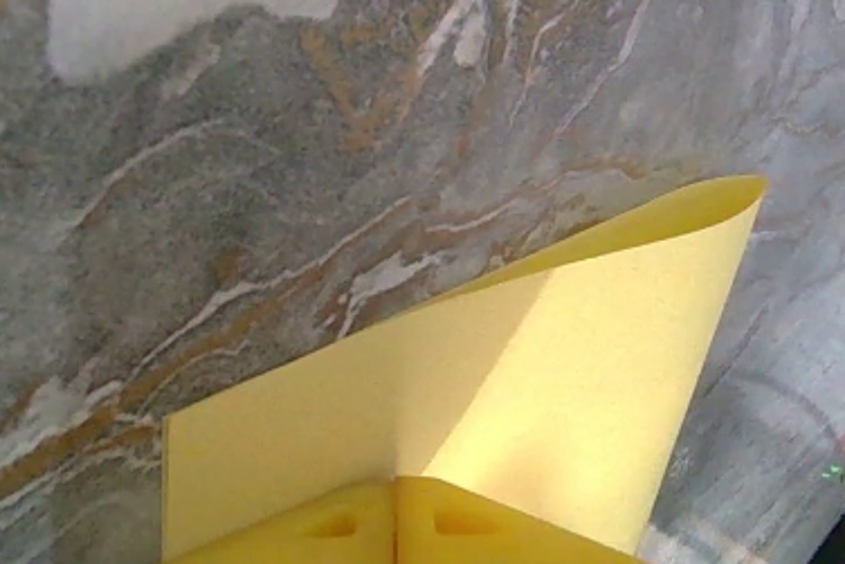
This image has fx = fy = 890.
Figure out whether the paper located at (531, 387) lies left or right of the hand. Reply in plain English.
The paper located at (531, 387) is positioned to the gripper's right.
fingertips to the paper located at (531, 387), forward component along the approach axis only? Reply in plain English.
In the gripper's forward direction, the gap from the tips to the paper located at (531, 387) measures 2.0 cm.
